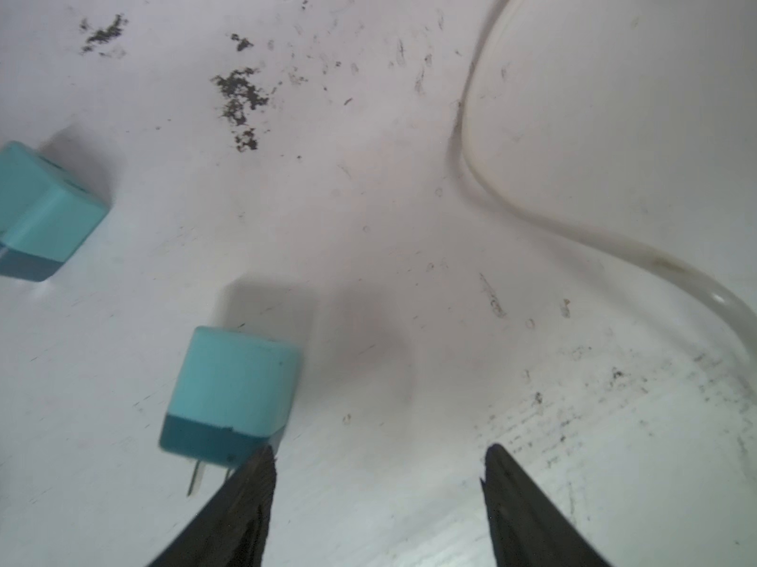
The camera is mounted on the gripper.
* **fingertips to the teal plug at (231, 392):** 63 millimeters
